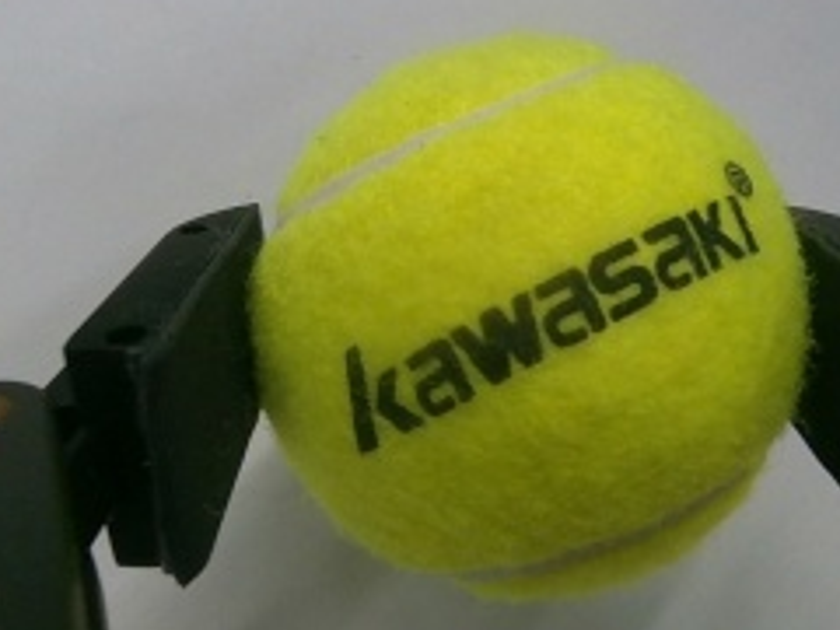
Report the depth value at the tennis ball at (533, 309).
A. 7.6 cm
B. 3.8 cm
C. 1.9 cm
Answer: A.
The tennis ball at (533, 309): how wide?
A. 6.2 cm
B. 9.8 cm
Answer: A.
